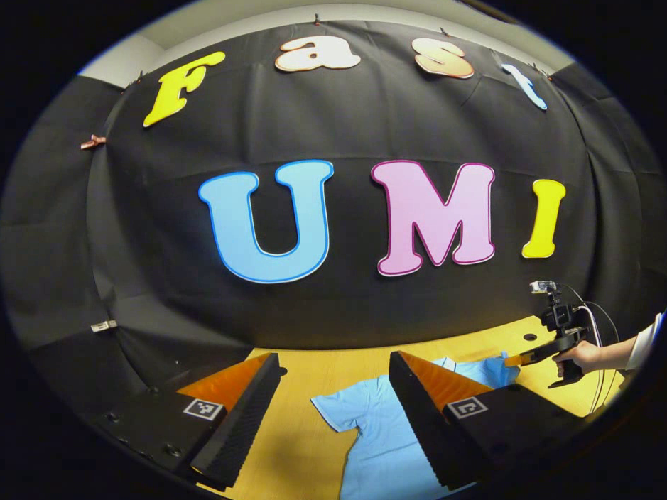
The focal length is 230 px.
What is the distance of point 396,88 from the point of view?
447 mm

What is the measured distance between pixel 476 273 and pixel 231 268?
67.6cm

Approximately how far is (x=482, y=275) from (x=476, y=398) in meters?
0.64

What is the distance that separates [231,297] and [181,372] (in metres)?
0.44

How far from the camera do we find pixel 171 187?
19.56 inches

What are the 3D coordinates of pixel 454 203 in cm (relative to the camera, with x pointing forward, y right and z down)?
(51.2, 30.2, -13.4)

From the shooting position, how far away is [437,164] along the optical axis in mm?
494

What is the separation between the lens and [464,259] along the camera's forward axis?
552mm

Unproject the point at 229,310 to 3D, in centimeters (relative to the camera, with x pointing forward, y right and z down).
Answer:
(60.7, -30.6, 19.8)

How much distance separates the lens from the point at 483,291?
58.7 cm

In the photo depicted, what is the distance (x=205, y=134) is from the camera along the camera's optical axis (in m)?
0.46

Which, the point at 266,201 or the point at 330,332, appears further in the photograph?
the point at 330,332

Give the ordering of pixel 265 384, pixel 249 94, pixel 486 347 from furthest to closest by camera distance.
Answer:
1. pixel 486 347
2. pixel 249 94
3. pixel 265 384

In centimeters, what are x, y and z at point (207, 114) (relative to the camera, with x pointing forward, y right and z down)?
(44.7, -34.7, -41.9)

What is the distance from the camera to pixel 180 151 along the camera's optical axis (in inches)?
18.54

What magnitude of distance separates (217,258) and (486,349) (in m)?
0.87

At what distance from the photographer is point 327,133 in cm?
47.8

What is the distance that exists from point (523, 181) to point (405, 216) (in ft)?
1.44

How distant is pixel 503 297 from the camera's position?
59.7 cm

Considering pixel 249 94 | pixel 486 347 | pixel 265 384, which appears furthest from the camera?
pixel 486 347

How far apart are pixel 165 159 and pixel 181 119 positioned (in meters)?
0.14

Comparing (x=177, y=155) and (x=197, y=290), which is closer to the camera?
(x=177, y=155)

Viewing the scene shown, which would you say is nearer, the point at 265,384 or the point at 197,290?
the point at 265,384
